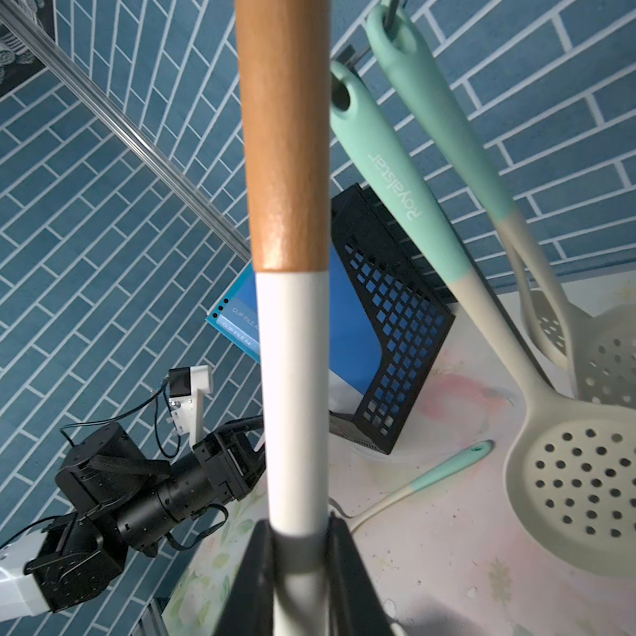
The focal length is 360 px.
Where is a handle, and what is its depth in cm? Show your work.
Position in the image: (475, 453)
Edges: (411, 485), (493, 444)
Apparent size = √((493 - 411)² + (485 - 444)²) = 92 px
Real size ≈ 11.6 cm
Distance from the camera = focal length · real size / apparent size = 360 · 11.6 / 92 = 45.4 cm
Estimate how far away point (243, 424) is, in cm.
35.7
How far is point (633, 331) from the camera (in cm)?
25.6
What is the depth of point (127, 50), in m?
0.64
